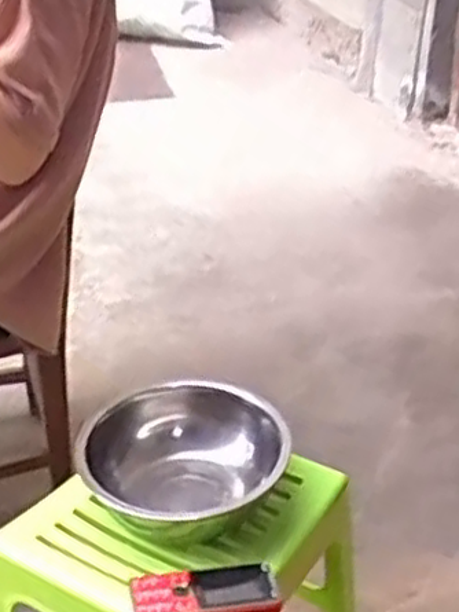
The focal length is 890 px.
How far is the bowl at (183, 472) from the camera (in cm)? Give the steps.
Edges: (74, 456), (291, 456)
True size: about 21.5 cm
Size in pixels = 291 - 74 = 217 px
Distance = focal length * true size / size in pixels = 890 * 21.5 / 217 = 88.2 cm
